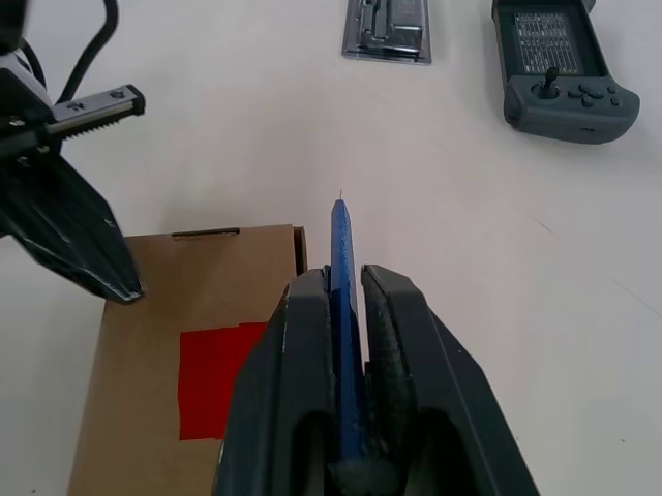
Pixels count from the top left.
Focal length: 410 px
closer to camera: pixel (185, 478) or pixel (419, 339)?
pixel (419, 339)
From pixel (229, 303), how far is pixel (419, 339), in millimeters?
roughly 137 mm
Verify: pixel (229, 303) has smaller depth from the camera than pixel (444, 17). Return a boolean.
true
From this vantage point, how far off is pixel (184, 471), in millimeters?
roughly 155 mm
